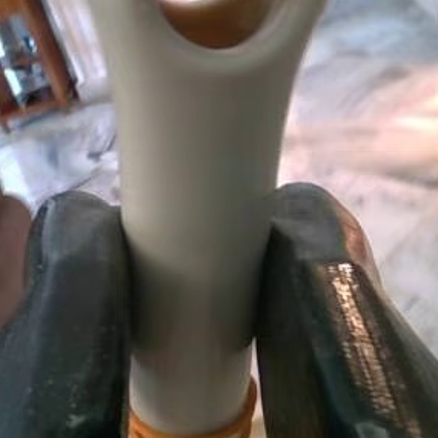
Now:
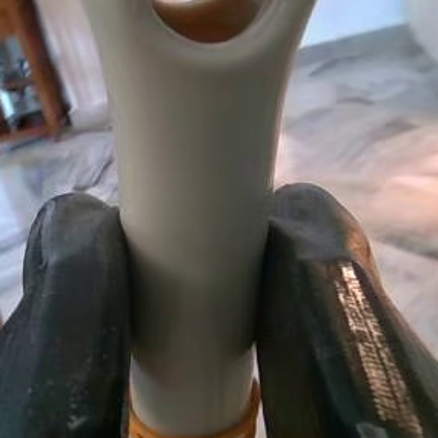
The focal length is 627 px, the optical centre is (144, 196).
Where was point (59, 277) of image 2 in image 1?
on the gripper
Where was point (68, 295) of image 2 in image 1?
on the gripper
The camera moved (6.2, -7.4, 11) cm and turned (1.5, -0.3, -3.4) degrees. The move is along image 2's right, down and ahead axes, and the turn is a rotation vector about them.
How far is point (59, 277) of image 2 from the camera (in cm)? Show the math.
In image 1: it moves with the camera, so can't triangulate
Depth by eye ~ 7.3 cm
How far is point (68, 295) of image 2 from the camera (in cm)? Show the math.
In image 1: it moves with the camera, so can't triangulate
Depth by eye ~ 7.0 cm
